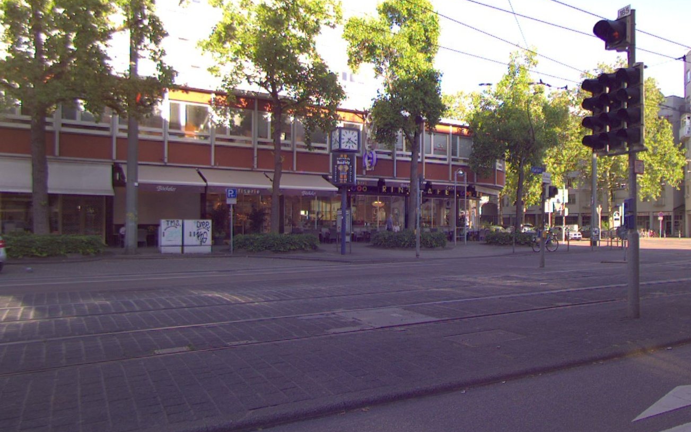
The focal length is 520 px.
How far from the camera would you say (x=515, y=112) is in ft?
105

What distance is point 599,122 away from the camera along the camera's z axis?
7.21 metres

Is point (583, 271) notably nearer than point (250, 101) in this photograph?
Yes

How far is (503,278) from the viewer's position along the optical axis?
12.1 m

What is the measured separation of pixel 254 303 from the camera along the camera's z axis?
28.3 ft

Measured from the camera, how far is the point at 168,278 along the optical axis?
1329 cm

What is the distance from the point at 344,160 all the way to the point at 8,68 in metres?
12.7

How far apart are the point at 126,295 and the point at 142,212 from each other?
20.0 metres

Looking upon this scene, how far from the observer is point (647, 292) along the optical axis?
30.0 ft

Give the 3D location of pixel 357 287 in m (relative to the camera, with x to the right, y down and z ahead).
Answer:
(0.26, 1.37, 10.52)

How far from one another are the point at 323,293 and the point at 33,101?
616 inches

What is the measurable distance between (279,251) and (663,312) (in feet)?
57.2

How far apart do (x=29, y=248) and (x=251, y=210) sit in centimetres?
1219

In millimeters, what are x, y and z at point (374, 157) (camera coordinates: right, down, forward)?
(1851, -3530, 32684)

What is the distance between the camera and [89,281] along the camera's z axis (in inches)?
517

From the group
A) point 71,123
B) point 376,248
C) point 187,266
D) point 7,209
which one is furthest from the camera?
point 71,123

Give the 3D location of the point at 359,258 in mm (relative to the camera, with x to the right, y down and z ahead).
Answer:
(580, 1637, 20779)

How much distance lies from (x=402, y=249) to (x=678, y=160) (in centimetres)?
5053

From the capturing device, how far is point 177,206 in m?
29.3

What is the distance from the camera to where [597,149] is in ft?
24.0

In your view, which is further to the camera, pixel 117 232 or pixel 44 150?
pixel 117 232

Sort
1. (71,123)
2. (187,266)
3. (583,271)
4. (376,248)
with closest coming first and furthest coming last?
1. (583,271)
2. (187,266)
3. (376,248)
4. (71,123)

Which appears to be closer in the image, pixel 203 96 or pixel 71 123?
pixel 203 96
